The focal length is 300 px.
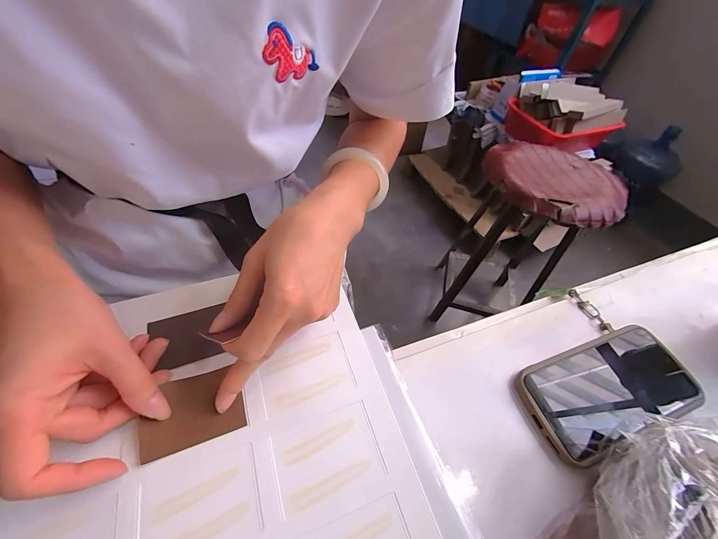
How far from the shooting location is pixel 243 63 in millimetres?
181

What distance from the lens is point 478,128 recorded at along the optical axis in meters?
1.369

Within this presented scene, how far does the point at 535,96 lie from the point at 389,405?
1351mm

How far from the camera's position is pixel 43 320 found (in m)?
0.174

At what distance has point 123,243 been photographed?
0.275 m

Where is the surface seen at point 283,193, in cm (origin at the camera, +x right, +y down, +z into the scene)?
(-8.7, -8.6, 34.7)

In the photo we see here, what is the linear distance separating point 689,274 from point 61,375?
630mm

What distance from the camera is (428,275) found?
1320 mm

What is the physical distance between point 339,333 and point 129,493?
0.561ft

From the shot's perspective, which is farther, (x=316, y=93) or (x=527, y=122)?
(x=527, y=122)

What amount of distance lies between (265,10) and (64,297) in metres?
0.208

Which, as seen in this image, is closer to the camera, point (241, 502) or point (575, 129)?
point (241, 502)

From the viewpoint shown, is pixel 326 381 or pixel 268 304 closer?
pixel 268 304

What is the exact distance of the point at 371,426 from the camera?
22.1 centimetres

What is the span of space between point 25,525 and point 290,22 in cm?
34.1

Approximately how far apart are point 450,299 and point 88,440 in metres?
0.998

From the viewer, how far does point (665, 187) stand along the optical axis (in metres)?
1.506

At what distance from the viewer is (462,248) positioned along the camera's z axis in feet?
4.439

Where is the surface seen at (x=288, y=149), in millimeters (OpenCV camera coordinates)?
(-62, -103, 262)

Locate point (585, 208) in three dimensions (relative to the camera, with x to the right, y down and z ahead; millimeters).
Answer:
(539, -144, 718)

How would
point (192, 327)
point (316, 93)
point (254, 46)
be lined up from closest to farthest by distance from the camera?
point (254, 46)
point (316, 93)
point (192, 327)

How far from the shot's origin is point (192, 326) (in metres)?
0.262

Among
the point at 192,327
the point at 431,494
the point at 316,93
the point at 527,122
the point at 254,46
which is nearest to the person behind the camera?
the point at 254,46
